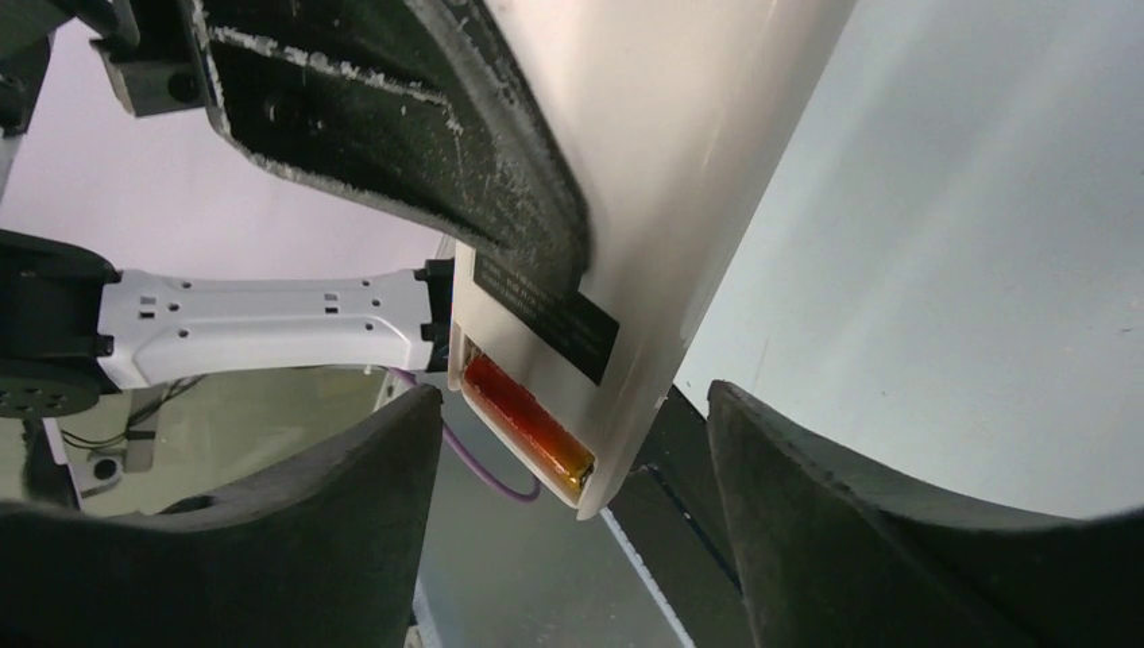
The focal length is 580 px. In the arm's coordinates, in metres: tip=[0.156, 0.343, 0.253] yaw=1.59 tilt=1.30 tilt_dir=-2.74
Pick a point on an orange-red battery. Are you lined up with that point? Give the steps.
Orange-red battery: at (506, 401)
Spot straight below the gripper: (574, 393)
Error right in the image ~ -0.005 m
Error up in the image ~ -0.003 m
Image right, in the arm's axes = (cos(yaw), sin(yaw)) = (cos(1.59), sin(1.59)) = (-0.019, 1.000)
Image up, in the arm's axes = (-sin(yaw), cos(yaw)) = (-1.000, -0.019)
Move = error right * image right + error up * image up = -0.005 * (-0.019, 1.000) + (-0.003) * (-1.000, -0.019) = (0.003, -0.005) m
Target = tip + move = (0.156, 0.343) + (0.003, -0.005) = (0.159, 0.338) m
Distance to move = sqrt(0.003**2 + (-0.005)**2) = 0.006 m
Lined up (within 0.02 m)? 0.006 < 0.02, so yes
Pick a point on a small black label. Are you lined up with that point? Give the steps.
Small black label: at (569, 323)
Spot straight below the gripper: (574, 393)
Error right in the image ~ 0.038 m
Error up in the image ~ 0.007 m
Image right, in the arm's axes = (cos(yaw), sin(yaw)) = (cos(1.59), sin(1.59)) = (-0.019, 1.000)
Image up, in the arm's axes = (-sin(yaw), cos(yaw)) = (-1.000, -0.019)
Move = error right * image right + error up * image up = 0.038 * (-0.019, 1.000) + 0.007 * (-1.000, -0.019) = (-0.008, 0.038) m
Target = tip + move = (0.156, 0.343) + (-0.008, 0.038) = (0.148, 0.381) m
Distance to move = sqrt((-0.008)**2 + 0.038**2) = 0.039 m
Lined up (within 0.02 m)? 0.039 >= 0.02, so no
